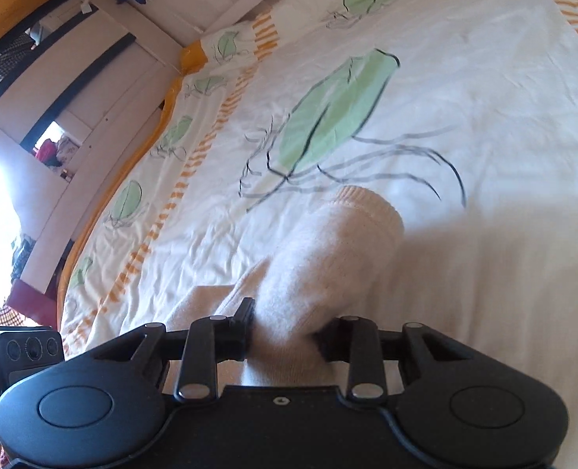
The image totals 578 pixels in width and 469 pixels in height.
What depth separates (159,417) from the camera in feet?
0.140

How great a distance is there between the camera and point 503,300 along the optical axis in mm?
123

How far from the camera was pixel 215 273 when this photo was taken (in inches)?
13.87

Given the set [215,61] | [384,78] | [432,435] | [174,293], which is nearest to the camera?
[432,435]

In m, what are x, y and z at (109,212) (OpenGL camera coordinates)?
(-0.512, 0.065, -0.728)

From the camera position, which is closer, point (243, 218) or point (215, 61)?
point (243, 218)

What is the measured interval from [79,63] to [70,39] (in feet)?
0.480

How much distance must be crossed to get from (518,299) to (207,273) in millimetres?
334

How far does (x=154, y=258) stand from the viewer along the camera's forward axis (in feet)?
1.705

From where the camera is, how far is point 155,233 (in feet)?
1.956

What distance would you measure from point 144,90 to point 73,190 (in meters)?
0.509

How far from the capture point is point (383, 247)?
125 millimetres

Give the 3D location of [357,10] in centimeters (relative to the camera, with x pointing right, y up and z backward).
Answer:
(17.4, 56.0, -56.5)

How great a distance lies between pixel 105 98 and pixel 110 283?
31.15 inches

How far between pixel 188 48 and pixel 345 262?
129.5cm

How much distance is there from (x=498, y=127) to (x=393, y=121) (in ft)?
0.358

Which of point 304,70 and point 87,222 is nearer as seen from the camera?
point 304,70

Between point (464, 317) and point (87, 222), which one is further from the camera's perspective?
point (87, 222)

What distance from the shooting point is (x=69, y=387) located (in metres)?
0.043

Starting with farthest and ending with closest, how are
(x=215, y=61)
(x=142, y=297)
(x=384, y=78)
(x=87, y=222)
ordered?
(x=215, y=61) > (x=87, y=222) > (x=142, y=297) > (x=384, y=78)

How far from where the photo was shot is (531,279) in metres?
0.116

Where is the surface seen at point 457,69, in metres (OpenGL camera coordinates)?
(0.175, 0.171, -0.233)

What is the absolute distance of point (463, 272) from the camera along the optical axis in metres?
0.148
